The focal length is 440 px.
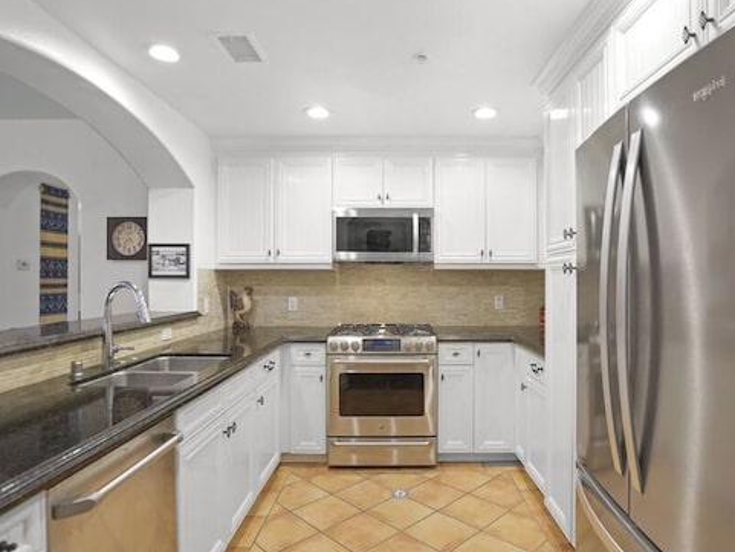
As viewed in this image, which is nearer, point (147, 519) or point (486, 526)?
point (147, 519)

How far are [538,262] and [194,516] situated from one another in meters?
2.81

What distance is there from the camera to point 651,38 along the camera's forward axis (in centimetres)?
135

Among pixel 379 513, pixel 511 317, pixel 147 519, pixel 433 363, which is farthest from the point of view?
pixel 511 317

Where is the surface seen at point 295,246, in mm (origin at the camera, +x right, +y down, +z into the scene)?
(-559, -226, 3553)

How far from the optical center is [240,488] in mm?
2338

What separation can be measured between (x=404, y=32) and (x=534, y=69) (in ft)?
2.53

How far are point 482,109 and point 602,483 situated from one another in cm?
233

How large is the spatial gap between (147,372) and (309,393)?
123 cm

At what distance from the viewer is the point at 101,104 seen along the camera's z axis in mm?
2426

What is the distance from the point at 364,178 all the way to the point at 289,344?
140 centimetres

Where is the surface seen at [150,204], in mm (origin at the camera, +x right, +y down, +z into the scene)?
(-1538, -509, 3268)

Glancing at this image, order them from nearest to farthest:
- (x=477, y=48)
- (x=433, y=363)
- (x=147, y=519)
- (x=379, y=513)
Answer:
(x=147, y=519) < (x=477, y=48) < (x=379, y=513) < (x=433, y=363)

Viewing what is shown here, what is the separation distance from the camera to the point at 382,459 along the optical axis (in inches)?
123

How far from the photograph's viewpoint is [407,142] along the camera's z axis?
3480 millimetres

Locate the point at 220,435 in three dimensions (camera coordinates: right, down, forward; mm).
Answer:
(-672, 735, 2085)

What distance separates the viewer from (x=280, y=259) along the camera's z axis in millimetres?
3566

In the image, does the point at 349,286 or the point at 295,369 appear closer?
the point at 295,369

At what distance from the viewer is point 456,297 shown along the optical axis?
381 cm

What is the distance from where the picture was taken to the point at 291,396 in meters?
3.24

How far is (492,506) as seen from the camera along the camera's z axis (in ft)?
8.48

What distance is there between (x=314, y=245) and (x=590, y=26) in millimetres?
2344

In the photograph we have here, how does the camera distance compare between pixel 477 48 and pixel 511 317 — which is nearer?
pixel 477 48
